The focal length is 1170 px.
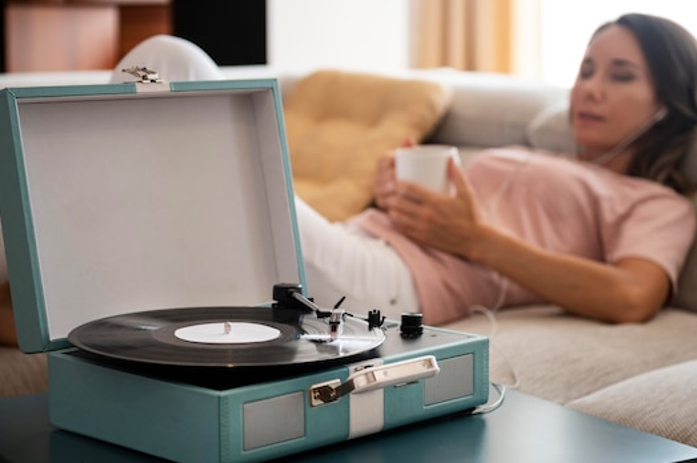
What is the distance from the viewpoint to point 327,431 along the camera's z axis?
1014 mm

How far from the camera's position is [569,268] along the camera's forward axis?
1.90 m

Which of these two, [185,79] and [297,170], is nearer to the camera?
[185,79]

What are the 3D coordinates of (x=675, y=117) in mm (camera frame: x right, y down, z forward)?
(581, -203, 2080)

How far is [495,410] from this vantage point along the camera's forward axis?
3.88 feet

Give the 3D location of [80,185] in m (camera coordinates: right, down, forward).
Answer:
(-0.27, -0.05, 1.21)

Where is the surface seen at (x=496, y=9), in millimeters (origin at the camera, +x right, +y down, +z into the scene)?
(551, -826, 4362)

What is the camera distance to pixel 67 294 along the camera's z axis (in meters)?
1.19

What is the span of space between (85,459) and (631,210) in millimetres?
1260

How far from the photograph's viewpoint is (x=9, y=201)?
1.07 meters

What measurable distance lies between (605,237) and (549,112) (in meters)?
0.38

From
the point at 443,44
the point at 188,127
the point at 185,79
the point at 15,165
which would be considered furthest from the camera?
the point at 443,44

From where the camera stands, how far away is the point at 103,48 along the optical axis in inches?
194

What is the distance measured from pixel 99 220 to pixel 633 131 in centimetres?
116

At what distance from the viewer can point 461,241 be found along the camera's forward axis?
1960 mm

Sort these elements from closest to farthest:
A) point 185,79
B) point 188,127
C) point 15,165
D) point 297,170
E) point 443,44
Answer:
point 15,165, point 188,127, point 185,79, point 297,170, point 443,44

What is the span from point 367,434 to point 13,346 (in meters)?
0.83

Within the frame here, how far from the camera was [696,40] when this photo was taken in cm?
211

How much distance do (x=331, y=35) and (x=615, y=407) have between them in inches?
134

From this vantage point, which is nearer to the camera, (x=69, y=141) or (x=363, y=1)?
(x=69, y=141)

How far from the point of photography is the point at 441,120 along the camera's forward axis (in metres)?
2.56

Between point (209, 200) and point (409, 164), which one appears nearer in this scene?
point (209, 200)

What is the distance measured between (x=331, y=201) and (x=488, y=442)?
1.35 metres
